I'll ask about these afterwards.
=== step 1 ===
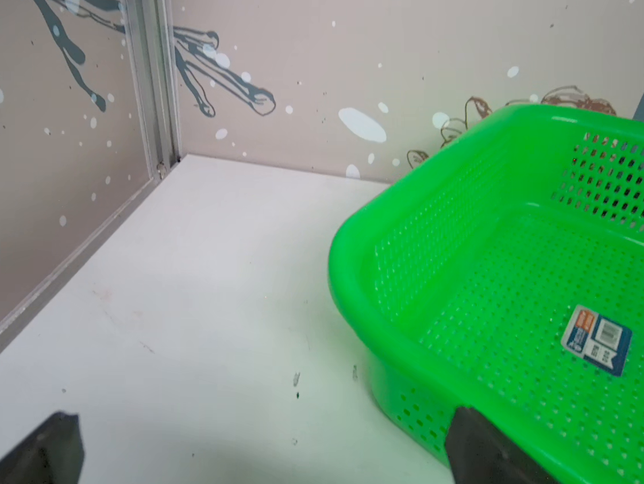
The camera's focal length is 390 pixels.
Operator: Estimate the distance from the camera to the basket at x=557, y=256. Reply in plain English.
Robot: Around 35.1 cm.
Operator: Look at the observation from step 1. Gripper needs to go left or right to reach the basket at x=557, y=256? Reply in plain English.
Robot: The basket at x=557, y=256? right.
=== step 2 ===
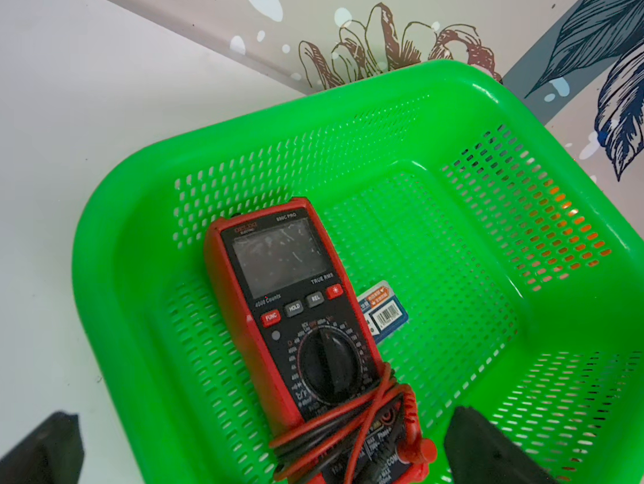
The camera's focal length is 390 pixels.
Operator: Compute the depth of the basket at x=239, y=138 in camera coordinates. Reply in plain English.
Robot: Around 23.0 cm.
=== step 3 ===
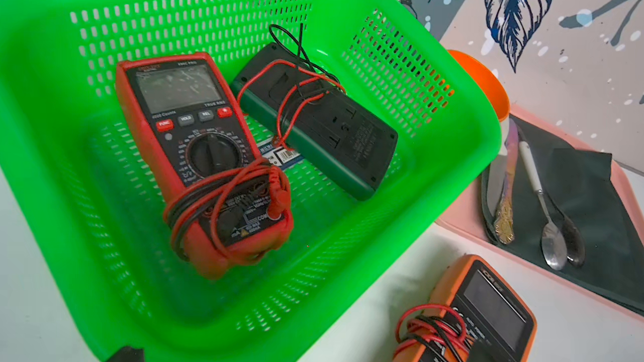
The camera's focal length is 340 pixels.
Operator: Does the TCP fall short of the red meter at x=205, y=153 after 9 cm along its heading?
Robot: Yes.
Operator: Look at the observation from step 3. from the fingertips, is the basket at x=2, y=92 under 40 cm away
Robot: Yes.
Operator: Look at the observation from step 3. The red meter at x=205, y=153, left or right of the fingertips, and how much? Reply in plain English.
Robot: Best guess: 7.4 cm left.
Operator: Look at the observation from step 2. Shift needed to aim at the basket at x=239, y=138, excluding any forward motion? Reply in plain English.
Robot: 1.5 cm left and 1.8 cm up.
